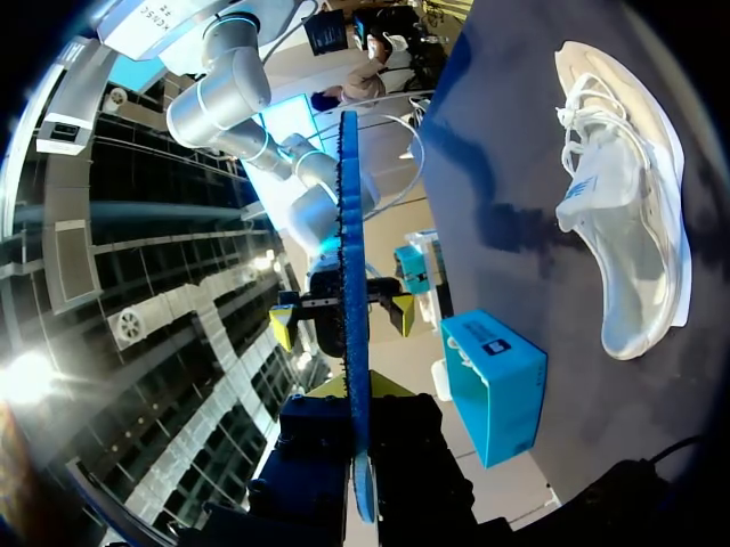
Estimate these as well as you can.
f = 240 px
From where this photo was taken, how far away is the spot at (446, 382)? I need it in feet. Round it. Format: JSON

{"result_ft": 7}

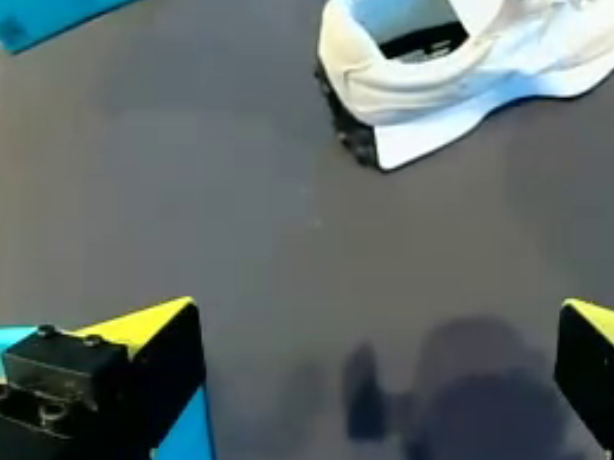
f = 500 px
From where this photo was taken, how far away is the spot at (290, 292)? I need it in feet. Round it. Format: JSON

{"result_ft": 1}

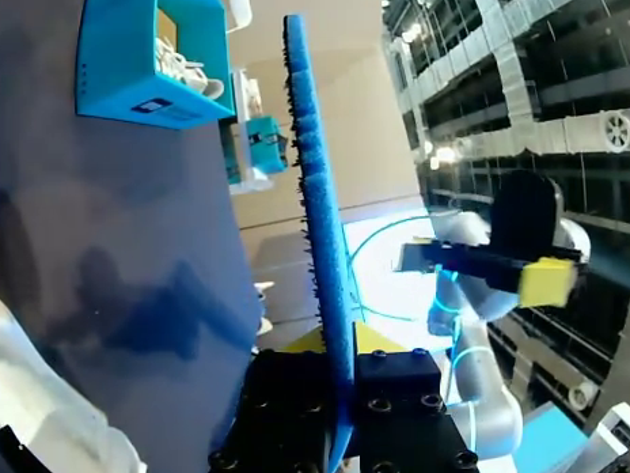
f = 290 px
From where this photo was taken, how far away is the spot at (524, 137)? I need it in feet. Round it. Format: JSON

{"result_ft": 11}

